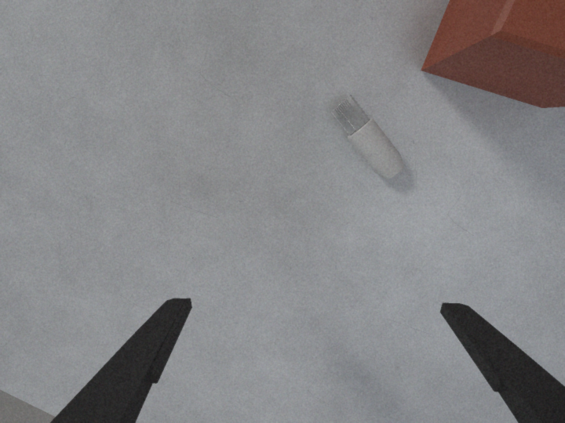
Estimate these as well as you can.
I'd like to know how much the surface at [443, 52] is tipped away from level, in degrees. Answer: 90°
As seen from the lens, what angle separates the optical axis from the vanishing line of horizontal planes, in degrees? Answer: 72°
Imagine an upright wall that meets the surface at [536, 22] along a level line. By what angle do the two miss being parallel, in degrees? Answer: 90°
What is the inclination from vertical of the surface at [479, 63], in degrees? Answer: 0°
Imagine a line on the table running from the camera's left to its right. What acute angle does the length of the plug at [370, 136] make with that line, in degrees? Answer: 49°
